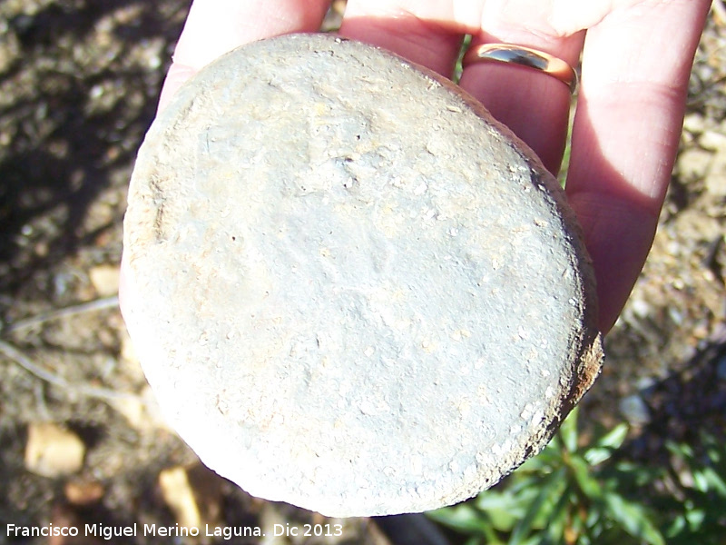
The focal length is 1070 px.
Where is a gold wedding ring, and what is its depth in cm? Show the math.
Location: (523, 61)
Edge pixels: (469, 49), (576, 73)
Apparent size = √((576 - 469)² + (73 - 49)²) = 110 px
True size ≈ 2.3 cm
Depth = focal length · true size / apparent size = 1070 · 2.3 / 110 = 22.4 cm
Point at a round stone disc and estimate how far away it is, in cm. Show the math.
Location: (352, 282)
Edge pixels: (178, 93), (523, 460)
Apparent size = √((523 - 178)² + (460 - 93)²) = 504 px
True size ≈ 8.6 cm
Depth = focal length · true size / apparent size = 1070 · 8.6 / 504 = 18.3 cm
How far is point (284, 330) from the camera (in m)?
0.181
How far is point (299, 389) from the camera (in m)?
0.179
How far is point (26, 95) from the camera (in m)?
0.290
